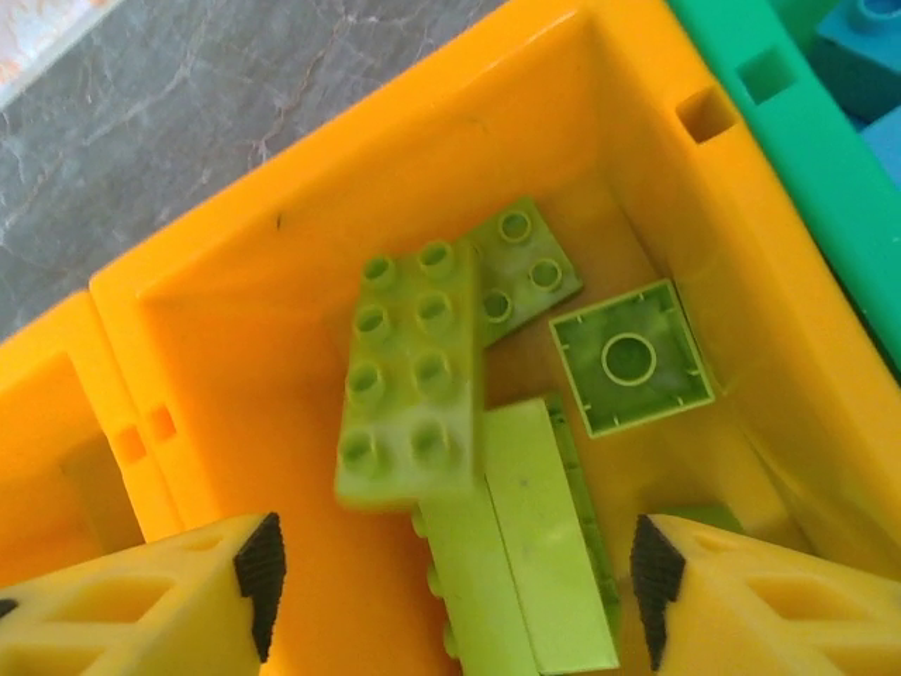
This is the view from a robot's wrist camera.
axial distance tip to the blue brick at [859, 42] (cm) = 5.5
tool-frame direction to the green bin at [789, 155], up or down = up
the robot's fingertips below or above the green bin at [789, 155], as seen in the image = below
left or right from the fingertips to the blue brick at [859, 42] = right
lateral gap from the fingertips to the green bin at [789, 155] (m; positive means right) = 0.049
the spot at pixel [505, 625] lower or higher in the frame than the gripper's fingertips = lower
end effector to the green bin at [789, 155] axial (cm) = 1.5
